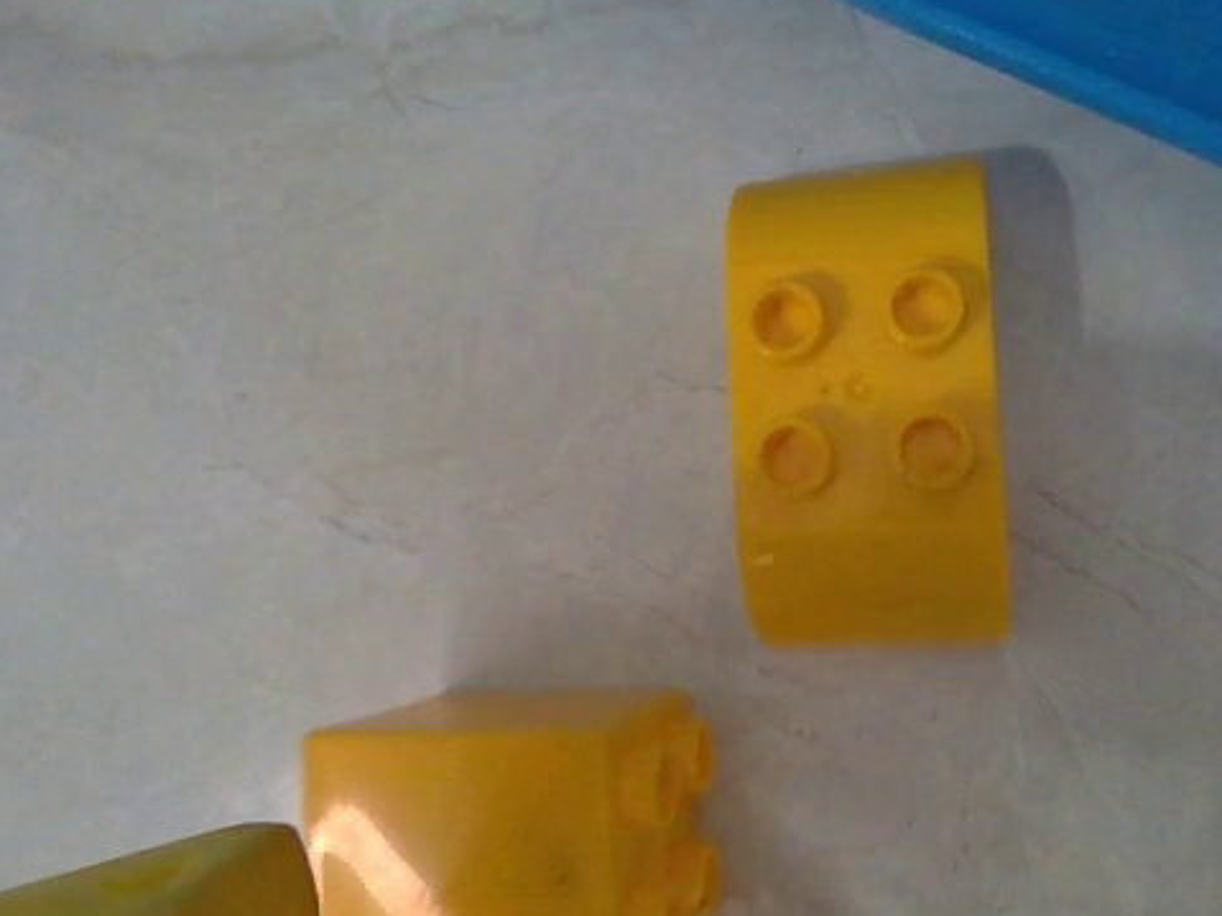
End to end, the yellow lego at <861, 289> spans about 0.058 metres.
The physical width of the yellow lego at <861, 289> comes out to 0.031 metres.
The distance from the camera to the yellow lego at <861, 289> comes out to 0.118 metres.
